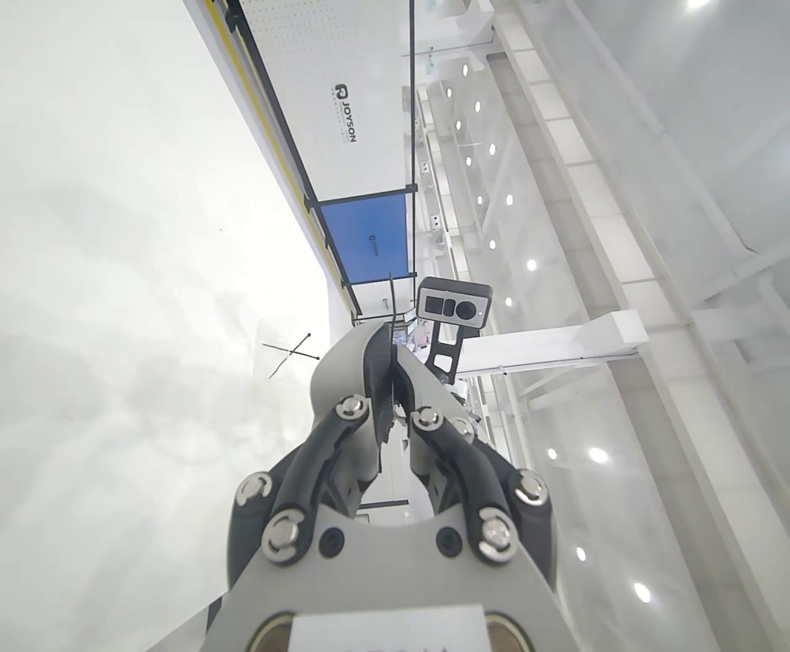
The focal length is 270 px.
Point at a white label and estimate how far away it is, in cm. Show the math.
Pixel: (434, 628)
Edges: (292, 628), (486, 628)
Size in pixels = 486 - 292 = 194 px
Physical size ≈ 3.2 cm
Distance = focal length × physical size / size in pixels = 270 × 3.2 / 194 = 4.5 cm
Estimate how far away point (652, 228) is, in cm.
297.2
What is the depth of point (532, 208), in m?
4.25
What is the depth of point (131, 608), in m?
0.16
